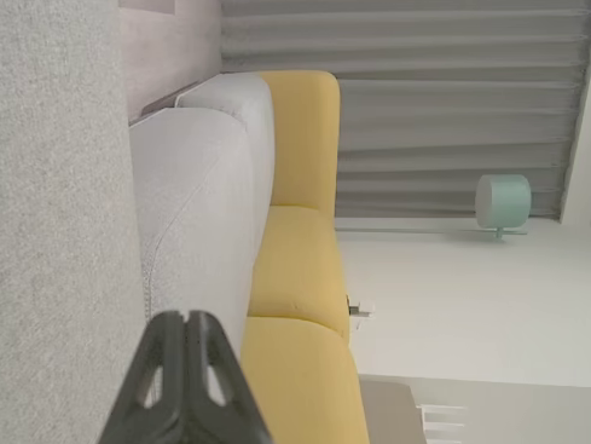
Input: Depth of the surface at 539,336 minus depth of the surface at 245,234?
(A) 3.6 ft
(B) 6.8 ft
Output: A
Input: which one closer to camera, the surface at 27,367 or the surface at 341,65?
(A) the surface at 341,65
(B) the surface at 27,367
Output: B
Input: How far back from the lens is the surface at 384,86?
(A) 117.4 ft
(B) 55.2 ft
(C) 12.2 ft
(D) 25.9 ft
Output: C
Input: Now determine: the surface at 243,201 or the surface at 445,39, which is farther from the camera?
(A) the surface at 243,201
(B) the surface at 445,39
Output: B
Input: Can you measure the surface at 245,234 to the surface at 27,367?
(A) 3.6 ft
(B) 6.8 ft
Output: A
